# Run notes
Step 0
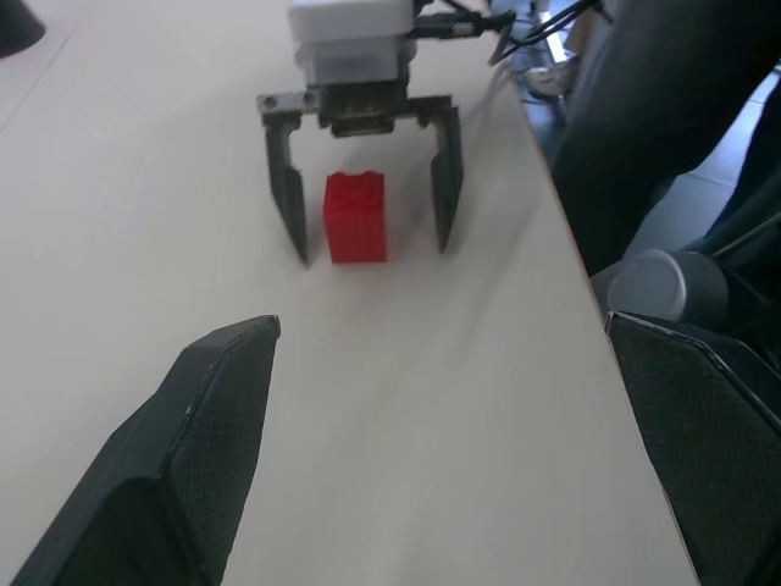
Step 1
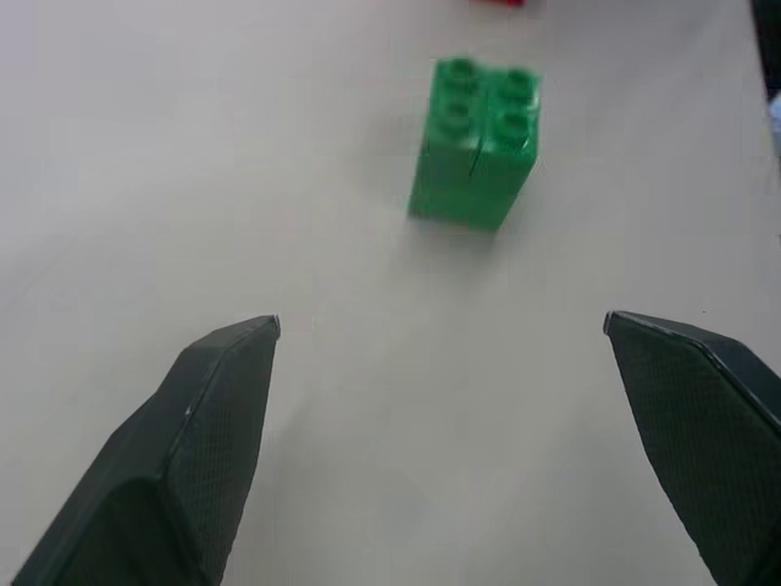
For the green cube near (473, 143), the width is 3.1 cm.
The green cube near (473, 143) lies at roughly 13.2 cm from the camera.
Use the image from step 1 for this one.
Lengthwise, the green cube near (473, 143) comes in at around 4.7 cm.
